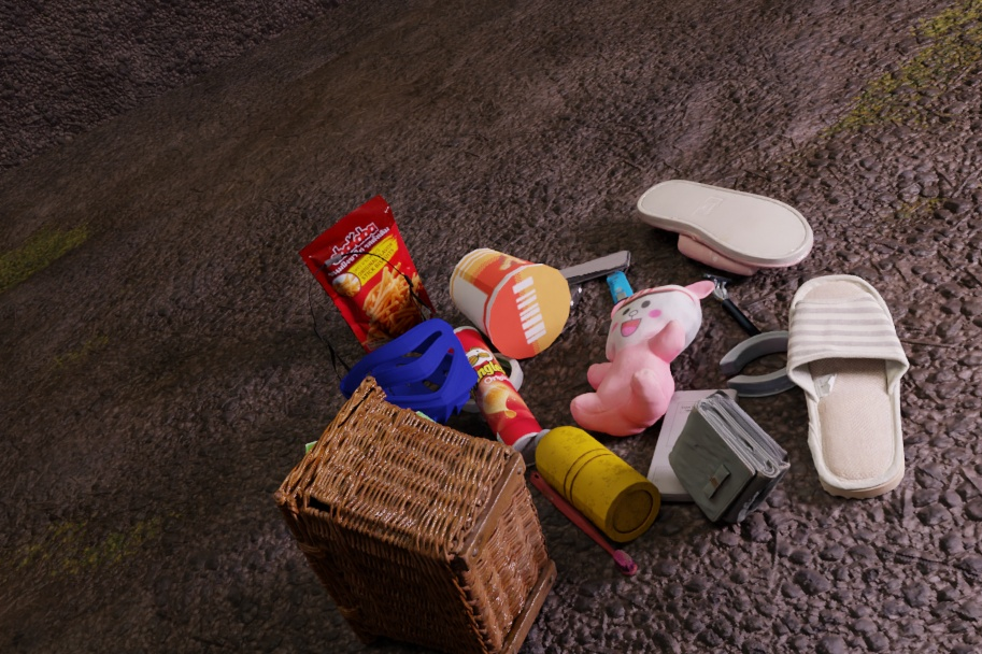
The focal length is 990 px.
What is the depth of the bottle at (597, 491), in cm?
103.9
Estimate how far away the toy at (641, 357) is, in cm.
112.9
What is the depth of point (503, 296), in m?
1.22
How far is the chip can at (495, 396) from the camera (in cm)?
118.3
